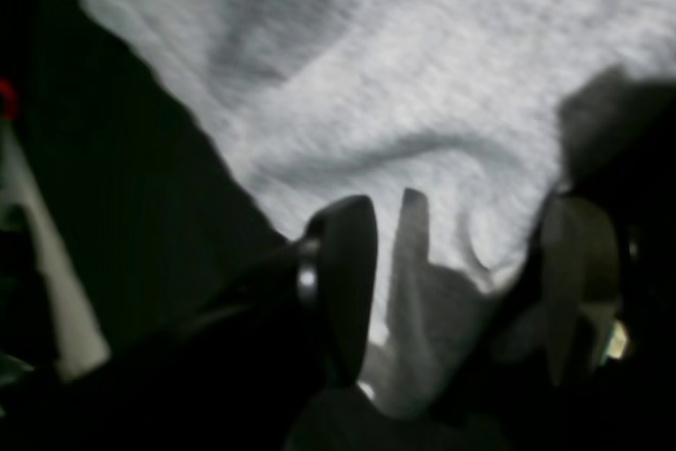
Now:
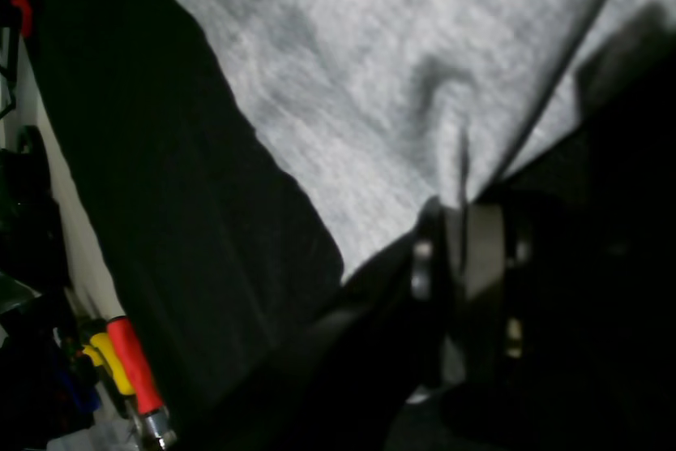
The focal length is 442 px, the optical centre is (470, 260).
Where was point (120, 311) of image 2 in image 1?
hidden
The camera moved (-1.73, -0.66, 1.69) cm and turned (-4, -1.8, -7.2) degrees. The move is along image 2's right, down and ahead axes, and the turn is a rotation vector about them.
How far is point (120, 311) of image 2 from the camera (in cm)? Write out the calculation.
Same point in image 1: hidden, so can't triangulate
Estimated depth ~ 39.8 cm
